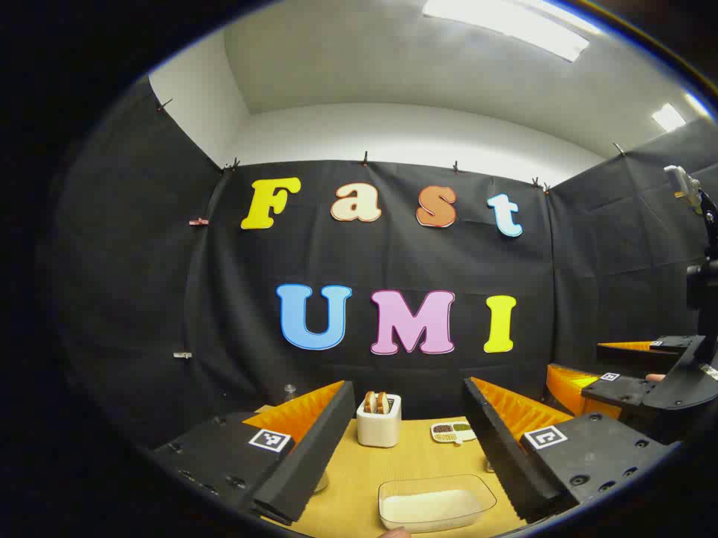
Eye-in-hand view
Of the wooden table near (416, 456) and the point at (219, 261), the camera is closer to the wooden table near (416, 456).
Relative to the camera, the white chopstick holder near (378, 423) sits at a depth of 59 centimeters.
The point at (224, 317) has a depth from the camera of 104 centimeters.
